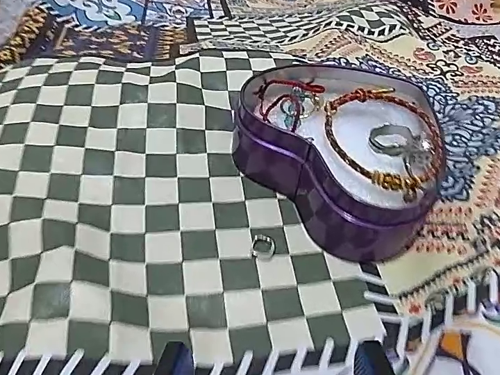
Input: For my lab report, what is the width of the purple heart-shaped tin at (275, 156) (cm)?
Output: 9.9 centimetres.
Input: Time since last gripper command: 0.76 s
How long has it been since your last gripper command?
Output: It has been 0.76 s since my last gripper command.
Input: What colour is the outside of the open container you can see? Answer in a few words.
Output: Dark purple
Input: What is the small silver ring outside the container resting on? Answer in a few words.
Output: On the checkered cloth
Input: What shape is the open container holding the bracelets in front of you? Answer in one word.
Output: Heart
